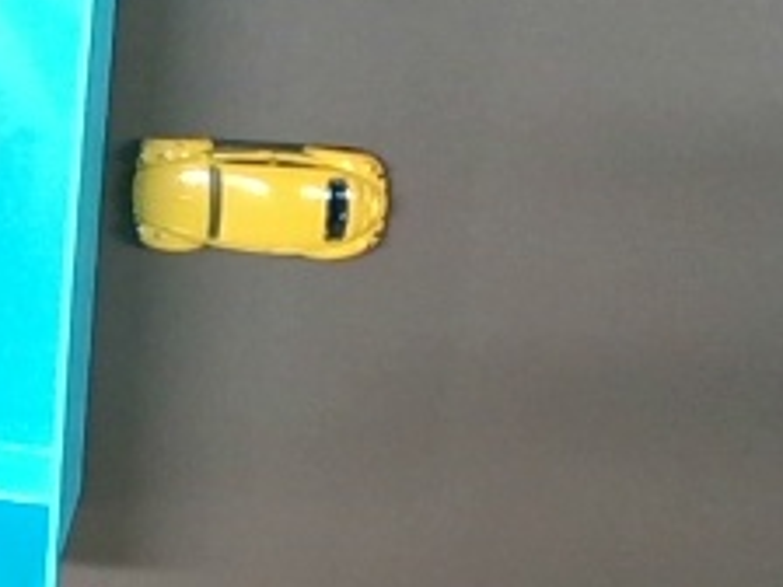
open gripper how much for the car at (263,200)? Roughly is fine. roughly 4 centimetres
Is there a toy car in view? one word Yes
Give me the depth of the object at (96,99). Roughly is fine. roughly 53 centimetres
Based on this photo, what's the distance between the object at (96,99) and the car at (263,200)? Roughly is fine. roughly 8 centimetres
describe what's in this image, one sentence A yellow toy car sits on a plain grey-brown surface next to a bright cyan object along the left edge.
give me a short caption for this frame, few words Yellow toy car beside cyan object
Report the longest visible dimension of the car at (263,200). Roughly is fine. roughly 11 centimetres
